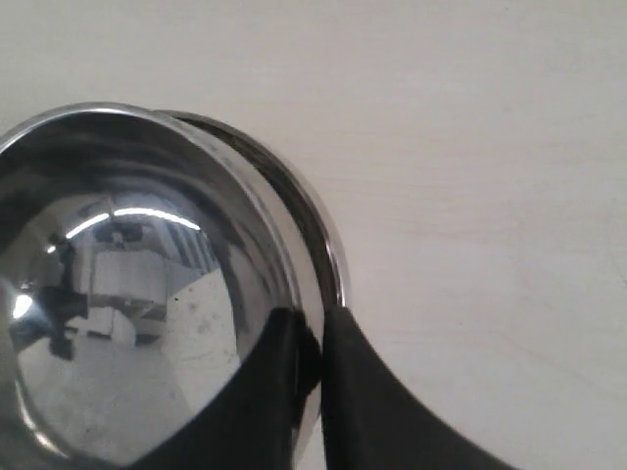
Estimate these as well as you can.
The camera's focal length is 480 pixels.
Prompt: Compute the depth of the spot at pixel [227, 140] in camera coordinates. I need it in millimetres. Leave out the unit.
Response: 229

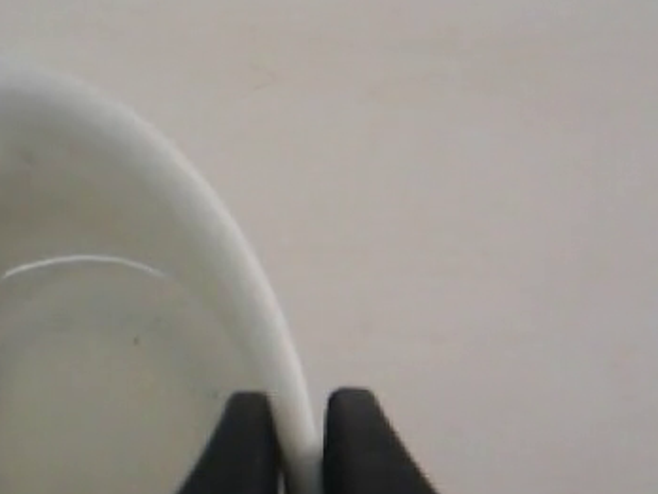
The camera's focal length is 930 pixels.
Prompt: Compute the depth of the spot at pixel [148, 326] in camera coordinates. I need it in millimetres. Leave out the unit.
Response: 156

